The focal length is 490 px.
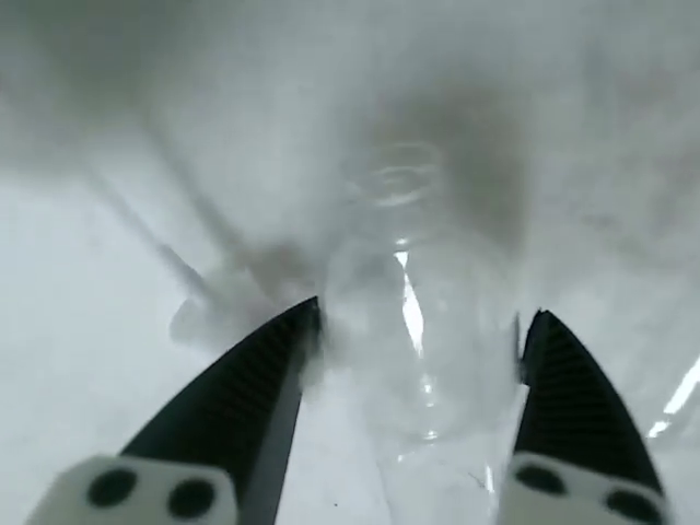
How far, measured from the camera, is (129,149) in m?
0.122

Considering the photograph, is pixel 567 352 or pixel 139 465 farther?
pixel 567 352

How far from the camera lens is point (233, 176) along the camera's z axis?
0.127m

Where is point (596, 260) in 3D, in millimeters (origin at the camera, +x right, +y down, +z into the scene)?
(69, -1, 144)

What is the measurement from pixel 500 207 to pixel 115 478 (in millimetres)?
107

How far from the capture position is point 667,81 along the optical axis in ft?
0.394

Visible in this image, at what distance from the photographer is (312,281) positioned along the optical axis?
143 millimetres

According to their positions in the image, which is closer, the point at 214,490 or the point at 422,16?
the point at 214,490

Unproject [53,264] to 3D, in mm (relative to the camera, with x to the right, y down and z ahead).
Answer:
(-81, 0, 131)

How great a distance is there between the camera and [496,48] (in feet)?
0.372

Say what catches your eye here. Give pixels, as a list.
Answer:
- uncapped bottle (415, 252)

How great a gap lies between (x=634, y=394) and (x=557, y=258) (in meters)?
0.068

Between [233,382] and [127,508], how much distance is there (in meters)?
0.035

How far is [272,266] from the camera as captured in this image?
14.0 cm

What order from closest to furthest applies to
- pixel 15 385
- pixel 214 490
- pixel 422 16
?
pixel 214 490 → pixel 422 16 → pixel 15 385

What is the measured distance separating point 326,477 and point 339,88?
14.2 centimetres

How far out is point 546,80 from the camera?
11.8cm

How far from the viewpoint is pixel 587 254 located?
14.3 centimetres
